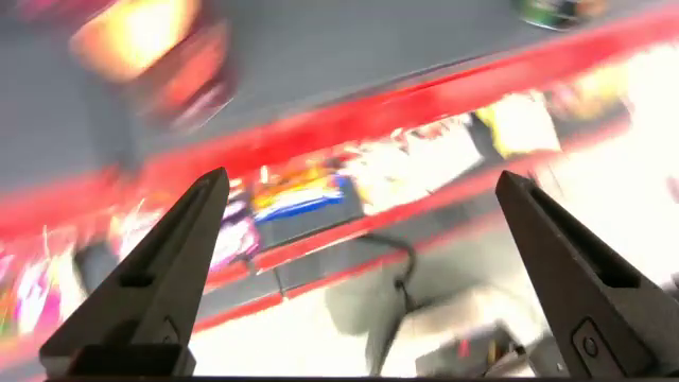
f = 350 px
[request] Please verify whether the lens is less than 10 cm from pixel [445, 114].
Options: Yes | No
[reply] No
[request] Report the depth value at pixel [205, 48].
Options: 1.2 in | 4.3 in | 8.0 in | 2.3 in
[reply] 8.0 in
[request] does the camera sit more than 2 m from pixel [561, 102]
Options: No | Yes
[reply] No
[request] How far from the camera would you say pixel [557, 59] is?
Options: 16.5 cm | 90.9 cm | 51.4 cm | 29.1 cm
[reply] 29.1 cm
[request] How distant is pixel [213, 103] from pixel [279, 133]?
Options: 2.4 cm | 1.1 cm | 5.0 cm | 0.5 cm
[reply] 5.0 cm
